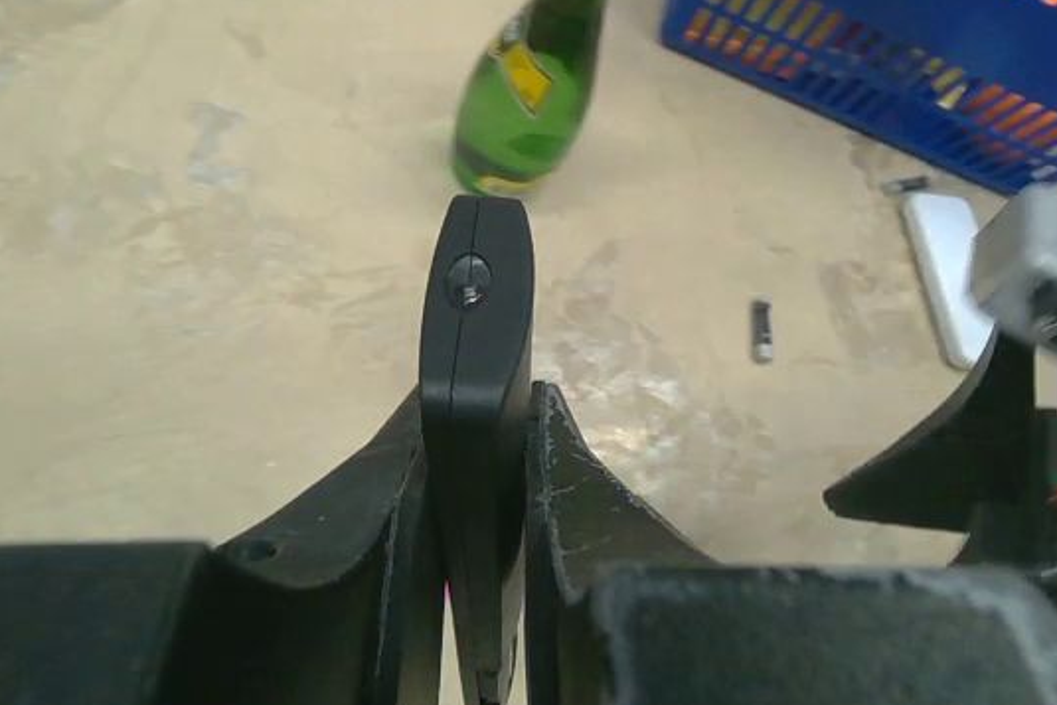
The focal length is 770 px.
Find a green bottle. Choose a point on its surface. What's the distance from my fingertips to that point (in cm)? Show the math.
Where the fingertips would meet: at (489, 394), depth ≈ 14.8 cm
Green bottle: at (526, 101), depth ≈ 38.3 cm
Ahead = object depth - fingertip depth = 38.3 - 14.8 = 23.5 cm
Right of the fingertips ≈ 0.5 cm
Down from the fingertips ≈ -10.7 cm
Distance = √(ahead² + right² + down²) = √(23.5² + 0.5² + (-10.7)²) = 25.8 cm
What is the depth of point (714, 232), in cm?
51.1
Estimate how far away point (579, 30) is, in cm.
35.7
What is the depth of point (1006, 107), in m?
0.532
